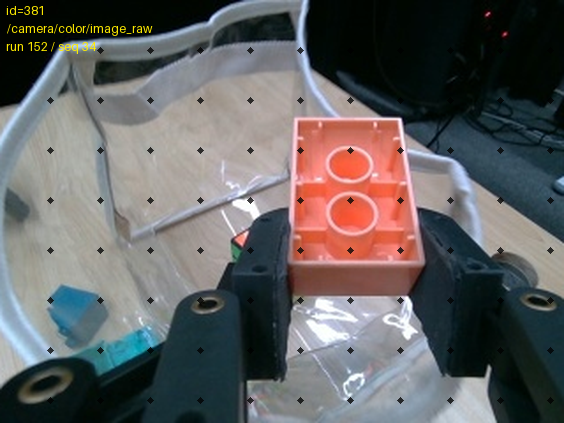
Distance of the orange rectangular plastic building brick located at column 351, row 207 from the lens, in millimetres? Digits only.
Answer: 96
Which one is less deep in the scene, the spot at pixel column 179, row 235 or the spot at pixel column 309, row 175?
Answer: spot at pixel column 309, row 175
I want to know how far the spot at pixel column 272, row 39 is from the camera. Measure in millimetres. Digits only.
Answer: 315
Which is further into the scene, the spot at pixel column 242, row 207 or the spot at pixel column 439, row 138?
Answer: spot at pixel column 439, row 138
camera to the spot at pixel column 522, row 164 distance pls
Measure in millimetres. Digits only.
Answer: 1545
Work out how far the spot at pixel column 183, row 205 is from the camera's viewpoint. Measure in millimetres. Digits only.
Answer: 418
